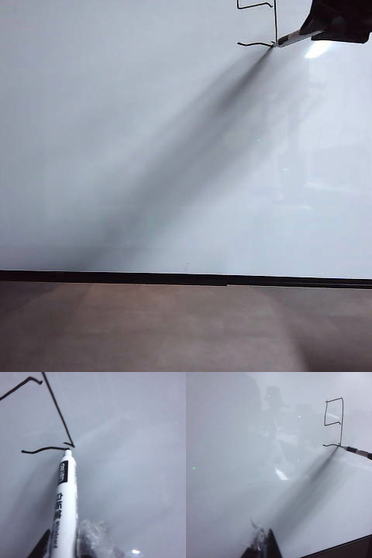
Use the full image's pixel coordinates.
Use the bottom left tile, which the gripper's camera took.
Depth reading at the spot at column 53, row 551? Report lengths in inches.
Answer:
3 in
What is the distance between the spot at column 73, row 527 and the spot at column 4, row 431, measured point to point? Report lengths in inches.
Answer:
5 in
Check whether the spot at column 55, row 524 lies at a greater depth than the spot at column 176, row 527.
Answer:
nope
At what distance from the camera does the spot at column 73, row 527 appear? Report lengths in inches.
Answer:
4 in
